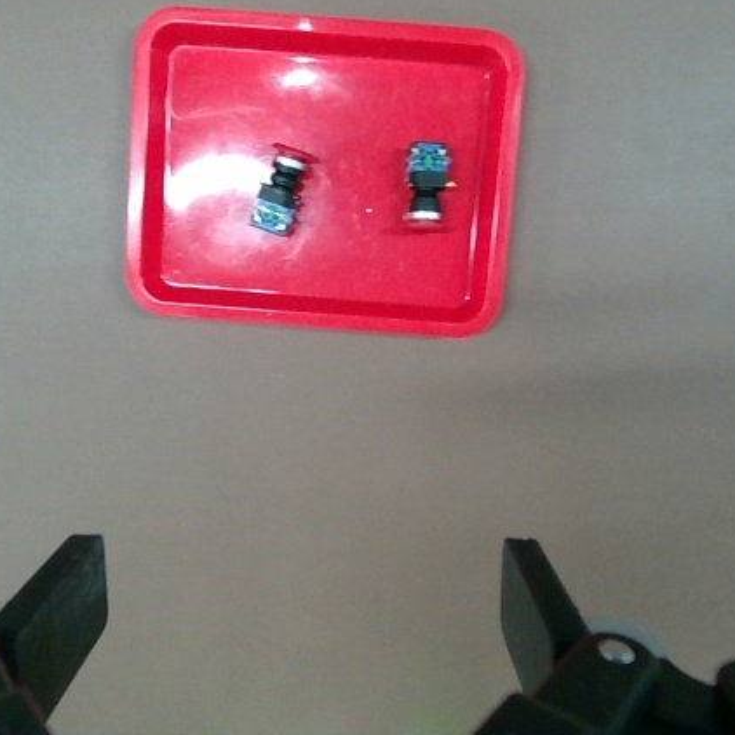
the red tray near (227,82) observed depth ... 0.602 m
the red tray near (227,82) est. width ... 0.334 m
